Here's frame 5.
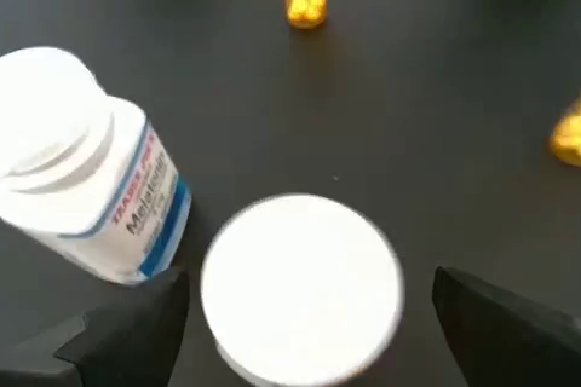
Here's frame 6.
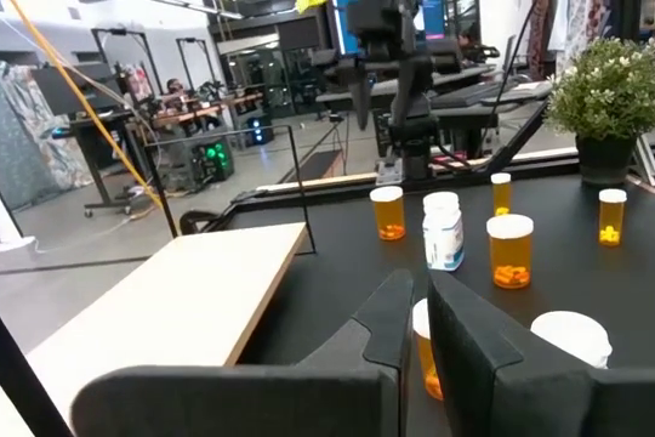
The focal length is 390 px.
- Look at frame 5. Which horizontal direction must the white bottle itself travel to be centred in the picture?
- Right
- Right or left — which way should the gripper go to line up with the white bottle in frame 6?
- Right
